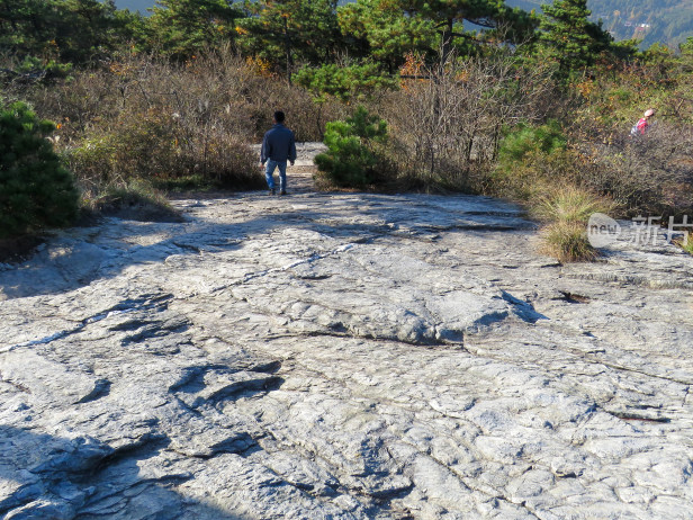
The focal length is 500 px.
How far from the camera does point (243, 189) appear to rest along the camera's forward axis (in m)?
11.4

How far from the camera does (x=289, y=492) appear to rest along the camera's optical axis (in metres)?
2.62

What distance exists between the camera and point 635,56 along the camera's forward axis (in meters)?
19.2

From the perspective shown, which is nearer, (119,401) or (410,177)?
(119,401)

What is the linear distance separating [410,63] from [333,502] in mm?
14268

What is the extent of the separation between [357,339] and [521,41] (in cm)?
1654

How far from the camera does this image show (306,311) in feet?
15.2

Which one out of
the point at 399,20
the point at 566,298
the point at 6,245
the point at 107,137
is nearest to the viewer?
the point at 566,298

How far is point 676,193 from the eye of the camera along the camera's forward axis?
28.1 feet

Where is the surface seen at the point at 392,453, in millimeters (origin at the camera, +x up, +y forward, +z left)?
(-1092, 2914, -267)

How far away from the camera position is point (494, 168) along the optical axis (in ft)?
33.1

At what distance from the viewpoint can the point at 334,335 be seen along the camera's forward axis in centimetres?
429

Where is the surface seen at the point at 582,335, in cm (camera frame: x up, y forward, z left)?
(-66, 430, -207)

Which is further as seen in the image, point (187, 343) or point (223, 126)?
point (223, 126)

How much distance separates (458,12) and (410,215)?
11.2 m

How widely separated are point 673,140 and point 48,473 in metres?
9.86

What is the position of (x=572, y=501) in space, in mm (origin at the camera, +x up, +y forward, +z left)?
(-1215, 2526, -1143)

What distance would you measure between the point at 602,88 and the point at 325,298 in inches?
568

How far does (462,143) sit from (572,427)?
27.6ft

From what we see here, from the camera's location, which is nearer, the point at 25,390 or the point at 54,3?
the point at 25,390

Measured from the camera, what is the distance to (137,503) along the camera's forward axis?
8.36ft

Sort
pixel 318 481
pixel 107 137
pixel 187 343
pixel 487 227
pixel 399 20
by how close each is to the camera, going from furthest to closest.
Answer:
pixel 399 20, pixel 107 137, pixel 487 227, pixel 187 343, pixel 318 481

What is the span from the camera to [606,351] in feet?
13.2
